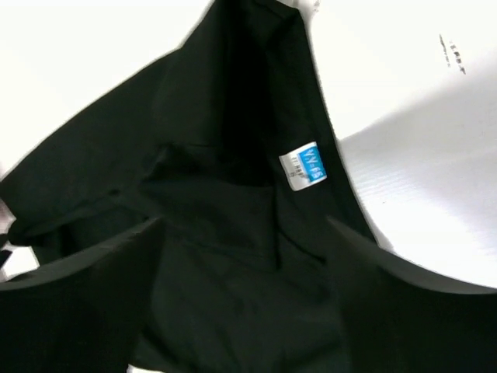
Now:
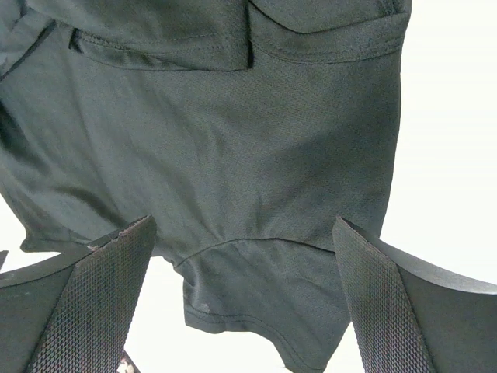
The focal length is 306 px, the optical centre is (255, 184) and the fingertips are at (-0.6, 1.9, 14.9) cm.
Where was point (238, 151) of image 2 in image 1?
[267, 317]
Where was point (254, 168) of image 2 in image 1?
[278, 329]
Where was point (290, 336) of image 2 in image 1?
out of view
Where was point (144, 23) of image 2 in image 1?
[203, 226]
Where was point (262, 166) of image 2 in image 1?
[285, 331]
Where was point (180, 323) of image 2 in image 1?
out of view
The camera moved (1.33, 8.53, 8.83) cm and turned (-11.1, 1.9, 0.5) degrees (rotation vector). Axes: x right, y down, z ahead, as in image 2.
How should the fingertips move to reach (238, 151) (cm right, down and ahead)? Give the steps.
Match in image 1: (267, 317)
Lens distortion: small
Corrected for the turn = (267, 317) rotated by (11.1, -1.9, -0.5) degrees = (257, 251)
Shift in y = 251 − 151 = 100 px
Pixels from centre = 251 − 184 = 67 px
Depth = (focal length × move down − pixels from centre × move ahead) / shift = (306 × 8.53 − 67 × 8.83) / 100 = (2610.18 − 591.61) / 100 = 2018.57 / 100 = 20.2 cm
Right of the camera = (x − centre x) × depth / focal length = (238 − 255) × 20.2 / 306 = -1.1 cm
Down from the camera = (y − centre y) × depth / focal length = (151 − 184) × 20.2 / 306 = -2.2 cm
From the fingertips = (right, down, depth) − fingertips = (-1.1, -2.2, 20.2) − (-0.6, 1.9, 14.9) = (-0.5, -4.1, 5.3) cm
Would the fingertips close on that exact spot? no
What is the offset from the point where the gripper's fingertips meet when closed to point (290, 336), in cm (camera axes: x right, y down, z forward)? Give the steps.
Match in image 1: out of view, so can't triangulate
Depth ≈ 24.8 cm
Right of the camera ≈ 2.9 cm
Down from the camera ≈ 12.5 cm
From the fingertips = (right, down, depth) − fingertips = (2.9, 12.5, 24.8) − (-0.6, 1.9, 14.9) = (3.5, 10.6, 9.9) cm
Would the fingertips close on that exact spot? no
